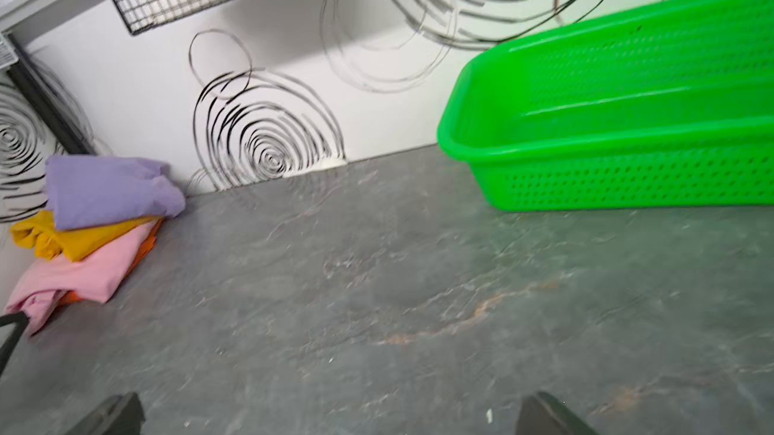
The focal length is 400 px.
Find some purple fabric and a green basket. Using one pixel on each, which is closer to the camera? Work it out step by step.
Purple fabric: pixel (103, 191), depth ≈ 66.6 cm
Green basket: pixel (732, 95), depth ≈ 42.4 cm
Compare the depths: 42.4 < 66.6
Answer: green basket
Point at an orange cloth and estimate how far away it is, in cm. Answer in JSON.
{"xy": [68, 298], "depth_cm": 64.1}
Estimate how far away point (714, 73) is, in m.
0.441
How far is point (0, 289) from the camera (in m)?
0.724
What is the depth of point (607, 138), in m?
0.304
